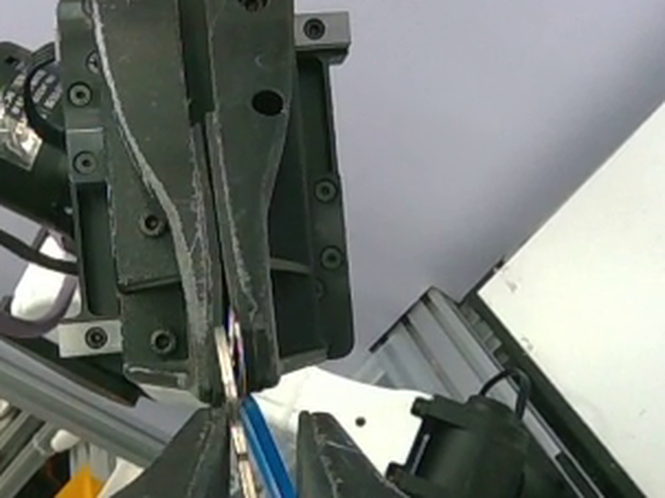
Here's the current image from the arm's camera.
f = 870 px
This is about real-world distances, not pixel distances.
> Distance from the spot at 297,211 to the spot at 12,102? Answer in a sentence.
The spot at 297,211 lies at a distance from the spot at 12,102 of about 13.0 cm.
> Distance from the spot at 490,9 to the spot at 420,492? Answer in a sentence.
The spot at 490,9 lies at a distance from the spot at 420,492 of about 42.7 cm.
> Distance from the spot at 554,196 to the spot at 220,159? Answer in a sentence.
The spot at 554,196 lies at a distance from the spot at 220,159 of about 71.2 cm.
